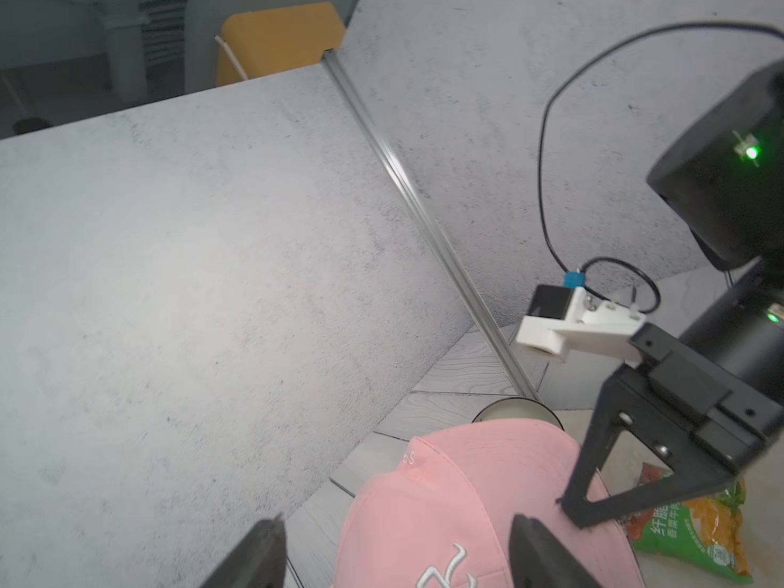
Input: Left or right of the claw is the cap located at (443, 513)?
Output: Right
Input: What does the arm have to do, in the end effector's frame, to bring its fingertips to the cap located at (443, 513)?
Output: 32 mm right, 89 mm down, 71 mm forward
